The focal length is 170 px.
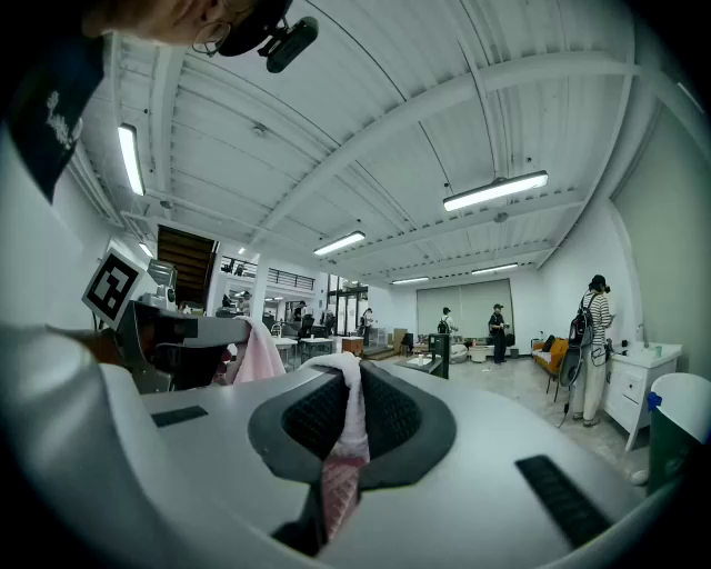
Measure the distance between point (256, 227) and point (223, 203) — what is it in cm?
67.5

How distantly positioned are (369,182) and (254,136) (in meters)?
1.367

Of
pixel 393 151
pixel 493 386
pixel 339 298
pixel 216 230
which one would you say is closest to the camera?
pixel 393 151

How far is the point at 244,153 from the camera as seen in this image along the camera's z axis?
1.397 m

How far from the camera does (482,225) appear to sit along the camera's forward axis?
2.166 metres

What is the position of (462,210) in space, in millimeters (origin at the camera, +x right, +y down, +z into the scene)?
(1600, -1033, 2233)

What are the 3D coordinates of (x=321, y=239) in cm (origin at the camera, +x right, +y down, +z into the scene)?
(-76.2, -83.1, 350.3)

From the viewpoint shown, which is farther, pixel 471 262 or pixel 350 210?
pixel 471 262

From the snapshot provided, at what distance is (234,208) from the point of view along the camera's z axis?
2345mm

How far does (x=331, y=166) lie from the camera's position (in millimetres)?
1478

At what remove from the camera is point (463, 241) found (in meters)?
3.164

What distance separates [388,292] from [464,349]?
10.217ft

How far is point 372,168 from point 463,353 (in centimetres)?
531.9

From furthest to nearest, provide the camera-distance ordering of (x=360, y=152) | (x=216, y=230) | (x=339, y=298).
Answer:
(x=339, y=298)
(x=216, y=230)
(x=360, y=152)

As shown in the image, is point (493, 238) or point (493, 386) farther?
point (493, 238)

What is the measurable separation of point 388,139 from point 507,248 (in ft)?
12.261

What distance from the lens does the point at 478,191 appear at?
4.653 feet

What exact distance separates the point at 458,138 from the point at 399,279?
4163 millimetres

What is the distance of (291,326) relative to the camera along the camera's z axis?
4561 mm

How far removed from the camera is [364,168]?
169.9 cm

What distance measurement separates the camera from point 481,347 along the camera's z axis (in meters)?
4.333

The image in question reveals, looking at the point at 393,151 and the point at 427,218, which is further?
the point at 427,218

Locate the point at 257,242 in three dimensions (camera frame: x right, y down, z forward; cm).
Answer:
(-225.8, -80.3, 344.5)
